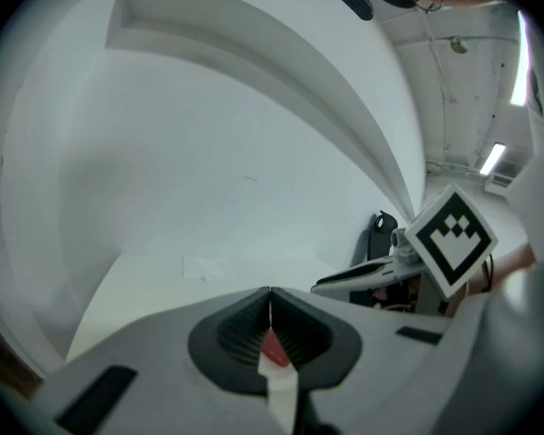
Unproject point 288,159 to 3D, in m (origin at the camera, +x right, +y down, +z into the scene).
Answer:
(0.059, -0.208, 0.490)

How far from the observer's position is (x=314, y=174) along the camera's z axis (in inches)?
22.56

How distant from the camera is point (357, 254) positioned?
1.047 meters

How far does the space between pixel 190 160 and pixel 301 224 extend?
1.550 feet

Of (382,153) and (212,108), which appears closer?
(212,108)

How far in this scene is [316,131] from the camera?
1.719 feet

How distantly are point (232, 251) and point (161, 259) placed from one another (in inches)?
8.69

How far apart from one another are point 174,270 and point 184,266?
1.23 inches

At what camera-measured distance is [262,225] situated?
0.499m

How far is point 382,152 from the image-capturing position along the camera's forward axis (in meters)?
0.724

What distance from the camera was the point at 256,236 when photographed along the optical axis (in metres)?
0.497

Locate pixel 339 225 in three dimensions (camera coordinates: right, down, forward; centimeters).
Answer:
(38.9, 4.9, 77.5)

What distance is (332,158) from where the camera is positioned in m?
0.611

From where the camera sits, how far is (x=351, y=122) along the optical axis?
1.885ft

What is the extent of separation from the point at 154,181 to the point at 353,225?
1032 millimetres

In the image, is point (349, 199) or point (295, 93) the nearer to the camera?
point (295, 93)
